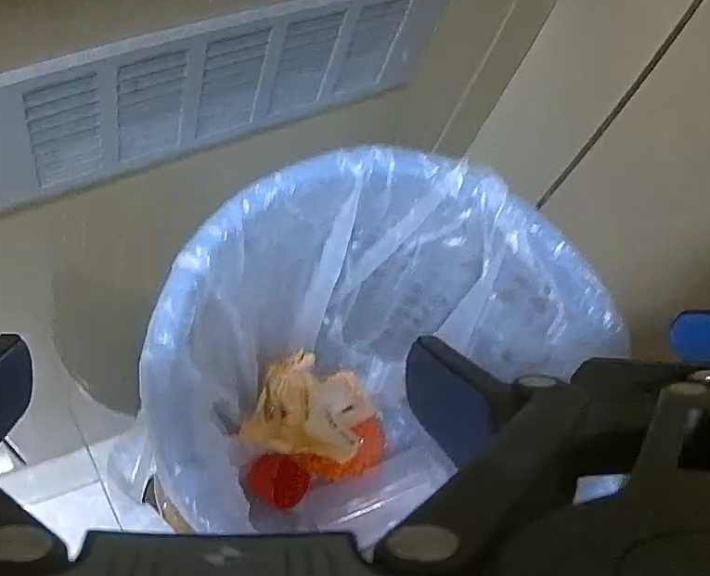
<question>What's the distance from my viewpoint to the spot at pixel <312, 60>? Answer in cm. Round it.</question>
<answer>30 cm.</answer>
<question>What's the distance from my viewpoint to the spot at pixel <490, 0>? Answer in cm. Round it.</question>
<answer>34 cm.</answer>
<question>What's the distance from my viewpoint to the spot at pixel <475, 346>? Answer in cm. Round it.</question>
<answer>43 cm.</answer>
